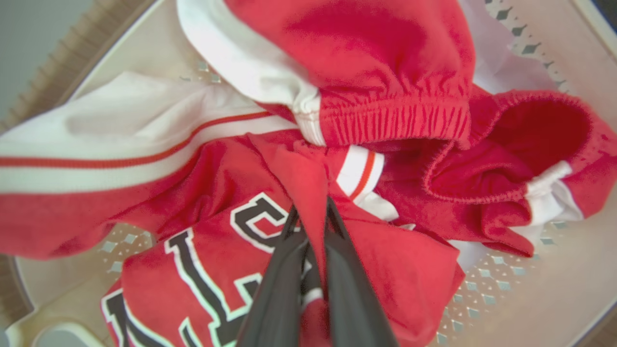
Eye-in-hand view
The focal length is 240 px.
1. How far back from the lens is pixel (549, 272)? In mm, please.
About 117 mm
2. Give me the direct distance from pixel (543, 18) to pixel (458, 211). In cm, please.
About 10.9 cm
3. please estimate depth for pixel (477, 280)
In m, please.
About 0.145 m
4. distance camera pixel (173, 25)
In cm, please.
About 10.7 cm
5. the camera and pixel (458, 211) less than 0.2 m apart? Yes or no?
Yes
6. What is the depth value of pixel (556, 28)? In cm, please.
About 10.9 cm
